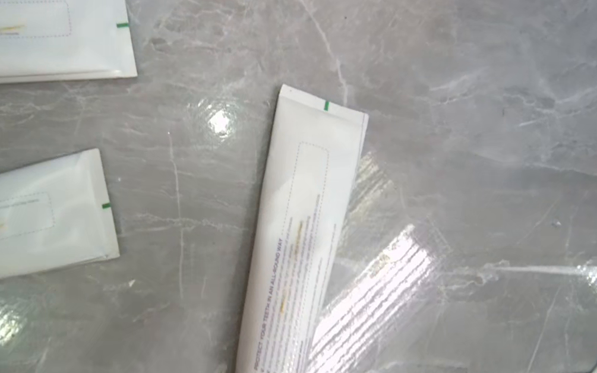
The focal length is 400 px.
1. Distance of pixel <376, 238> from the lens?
about 217mm
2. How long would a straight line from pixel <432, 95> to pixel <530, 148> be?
about 64mm
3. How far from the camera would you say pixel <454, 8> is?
about 238mm
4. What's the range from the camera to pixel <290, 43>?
about 210mm
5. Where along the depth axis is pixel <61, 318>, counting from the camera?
about 172mm
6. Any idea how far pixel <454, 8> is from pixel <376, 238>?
about 130mm
